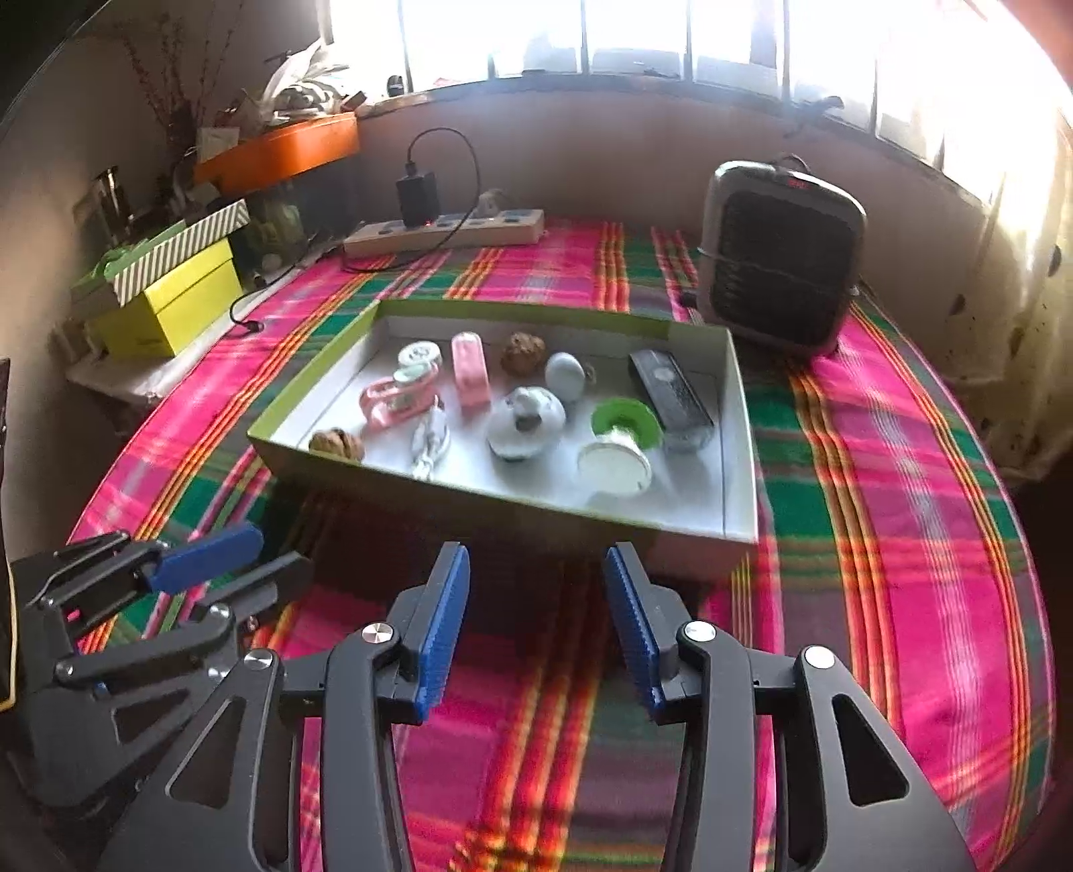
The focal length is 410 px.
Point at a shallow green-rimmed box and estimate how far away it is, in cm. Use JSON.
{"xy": [705, 510], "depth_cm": 17.8}
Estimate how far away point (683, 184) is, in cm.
44.9
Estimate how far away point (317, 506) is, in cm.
19.3
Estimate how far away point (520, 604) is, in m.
0.156
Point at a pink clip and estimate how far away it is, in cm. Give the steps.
Location: (393, 401)
Edges: (392, 376), (411, 416)
Size in pixels = √((411 - 392)² + (416 - 376)²) = 44 px
True size ≈ 2.6 cm
Distance from the camera = focal length · true size / size in pixels = 410 · 2.6 / 44 = 24.2 cm
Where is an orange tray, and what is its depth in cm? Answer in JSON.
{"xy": [277, 155], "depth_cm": 36.5}
